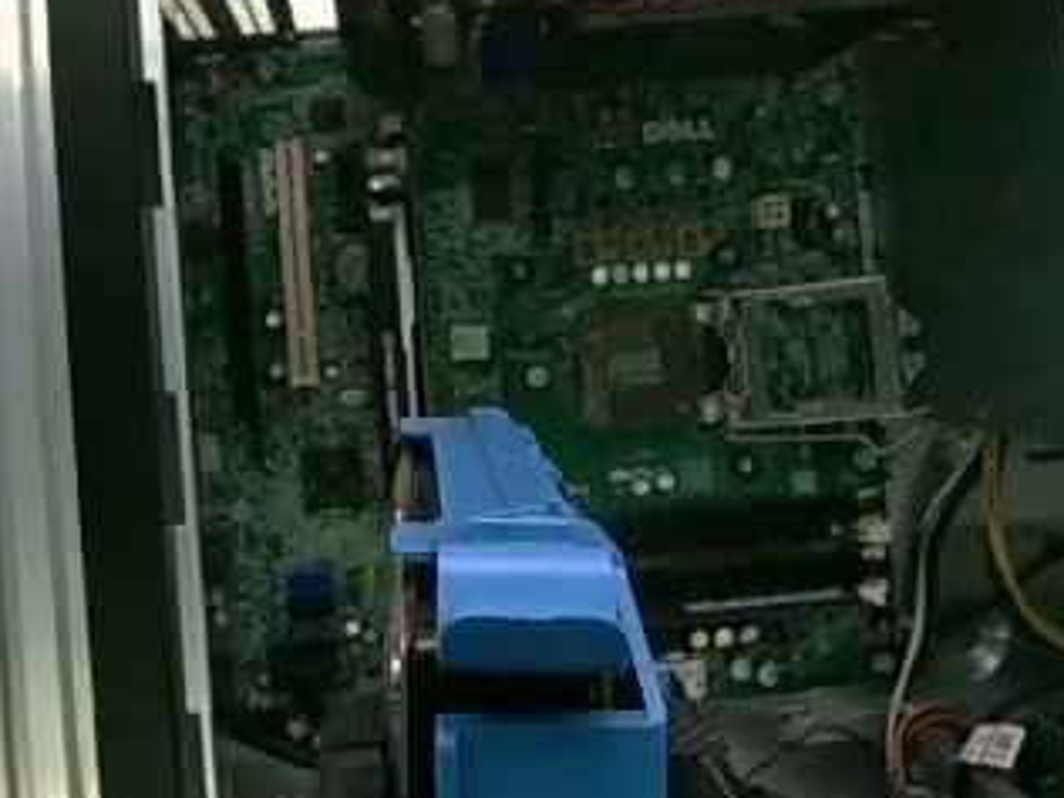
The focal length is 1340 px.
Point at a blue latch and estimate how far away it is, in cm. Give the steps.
Pixel: (550, 786)
Edges: (436, 724), (660, 702)
Size in pixels = √((660 - 436)² + (724 - 702)²) = 225 px
Actual size ≈ 2.1 cm
Depth = focal length · actual size / size in pixels = 1340 · 2.1 / 225 = 12.5 cm
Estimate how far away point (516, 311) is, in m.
0.48
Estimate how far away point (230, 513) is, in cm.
46.8
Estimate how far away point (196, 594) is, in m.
0.32
